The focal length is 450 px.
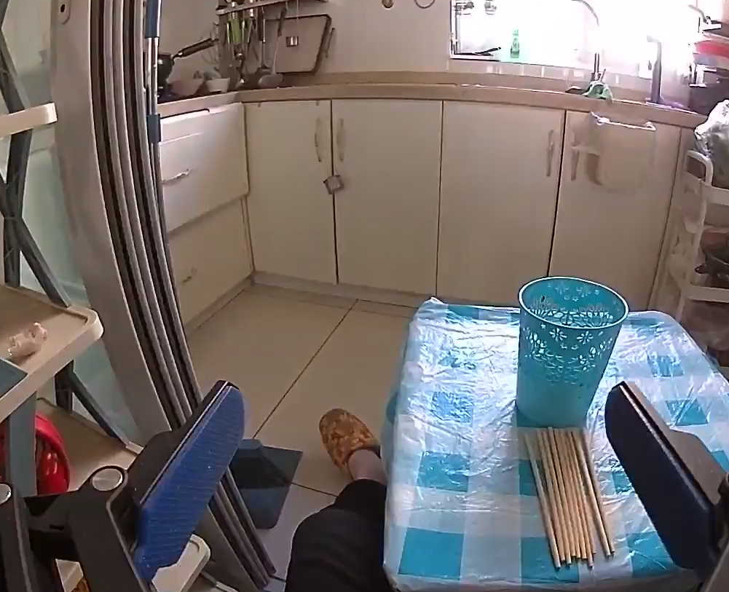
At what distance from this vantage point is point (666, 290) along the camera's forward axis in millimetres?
1135

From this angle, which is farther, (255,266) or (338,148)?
(255,266)

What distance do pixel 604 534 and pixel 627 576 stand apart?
0.056 metres

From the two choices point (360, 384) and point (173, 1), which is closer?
point (360, 384)

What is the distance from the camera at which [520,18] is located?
5.014ft

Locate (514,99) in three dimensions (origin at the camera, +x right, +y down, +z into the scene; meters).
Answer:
(0.433, -0.579, 1.173)

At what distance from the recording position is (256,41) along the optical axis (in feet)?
5.711

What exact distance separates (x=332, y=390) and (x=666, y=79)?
1.790 m

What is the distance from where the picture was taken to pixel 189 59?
1.802 metres

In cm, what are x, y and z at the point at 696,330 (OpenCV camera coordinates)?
(98.7, 12.5, 107.3)

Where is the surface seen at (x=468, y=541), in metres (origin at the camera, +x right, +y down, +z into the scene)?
(0.093, 0.242, 0.381)

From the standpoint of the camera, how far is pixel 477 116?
4.067 feet

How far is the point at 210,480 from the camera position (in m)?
0.098

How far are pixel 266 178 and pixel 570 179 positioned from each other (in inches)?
41.48

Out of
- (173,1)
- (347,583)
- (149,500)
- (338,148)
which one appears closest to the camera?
(149,500)

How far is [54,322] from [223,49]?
1.924 metres

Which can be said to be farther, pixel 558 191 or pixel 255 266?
pixel 255 266

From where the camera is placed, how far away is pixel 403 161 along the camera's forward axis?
1.383 metres

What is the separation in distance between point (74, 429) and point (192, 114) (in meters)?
1.089

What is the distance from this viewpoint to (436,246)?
1.482m

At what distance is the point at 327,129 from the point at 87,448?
126.1 cm

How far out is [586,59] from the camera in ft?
4.950

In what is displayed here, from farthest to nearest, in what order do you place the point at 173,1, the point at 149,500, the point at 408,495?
the point at 173,1, the point at 408,495, the point at 149,500
